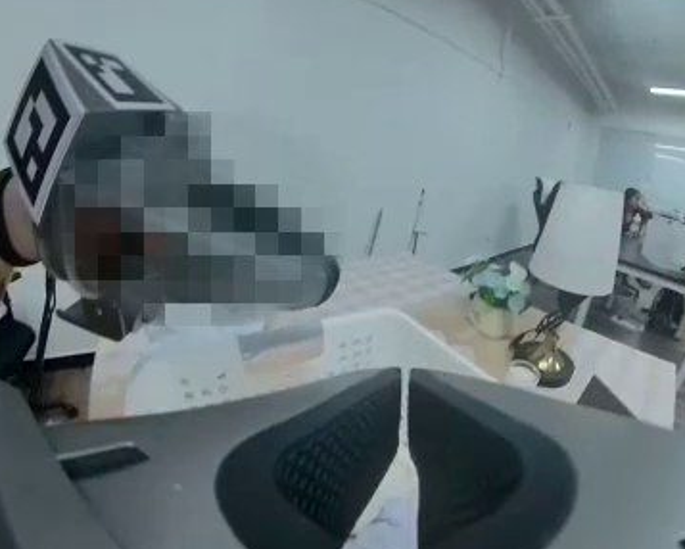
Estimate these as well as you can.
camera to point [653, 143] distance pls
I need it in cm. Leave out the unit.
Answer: 248
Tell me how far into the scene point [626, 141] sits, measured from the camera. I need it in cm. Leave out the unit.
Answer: 285
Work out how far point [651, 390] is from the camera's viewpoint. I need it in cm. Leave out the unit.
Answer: 37
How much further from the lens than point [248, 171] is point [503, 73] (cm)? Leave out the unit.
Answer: 56
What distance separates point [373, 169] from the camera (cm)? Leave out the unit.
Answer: 180
